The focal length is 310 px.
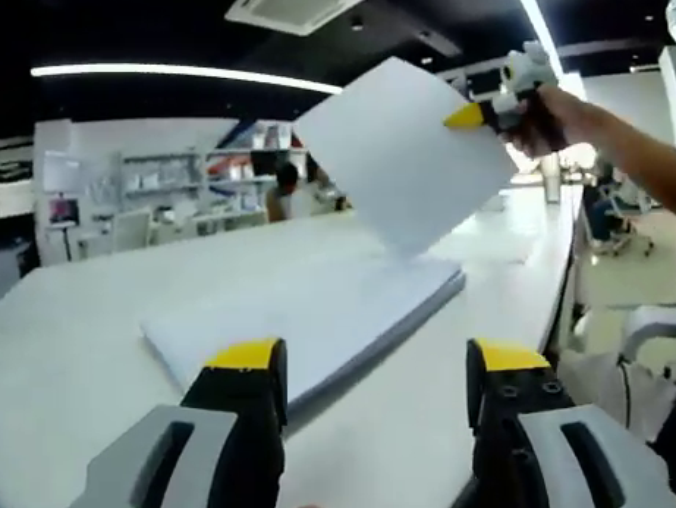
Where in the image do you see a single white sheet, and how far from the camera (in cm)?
(402, 154), 36.7 cm

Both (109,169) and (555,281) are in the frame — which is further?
(109,169)

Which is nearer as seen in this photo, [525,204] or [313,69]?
[525,204]

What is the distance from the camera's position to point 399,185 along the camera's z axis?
14.58 inches

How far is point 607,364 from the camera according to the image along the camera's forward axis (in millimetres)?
232

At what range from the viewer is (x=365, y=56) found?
371.6cm

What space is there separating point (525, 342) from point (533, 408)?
15.1 centimetres

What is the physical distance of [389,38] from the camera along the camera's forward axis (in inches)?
126.98

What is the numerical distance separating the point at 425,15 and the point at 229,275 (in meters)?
3.606

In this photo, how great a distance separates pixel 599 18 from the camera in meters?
1.980

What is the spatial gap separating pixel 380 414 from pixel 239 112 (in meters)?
6.087

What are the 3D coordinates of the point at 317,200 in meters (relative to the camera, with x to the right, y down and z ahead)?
(-0.129, -0.329, 1.904)

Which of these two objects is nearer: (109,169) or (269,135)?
(109,169)

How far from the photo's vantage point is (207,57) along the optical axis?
301.5 centimetres

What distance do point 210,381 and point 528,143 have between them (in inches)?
17.00

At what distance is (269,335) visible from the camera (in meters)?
0.244

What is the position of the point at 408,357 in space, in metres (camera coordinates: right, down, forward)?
(0.049, 0.076, 0.213)

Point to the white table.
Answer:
(65,338)

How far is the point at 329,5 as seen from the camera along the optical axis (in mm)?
2030
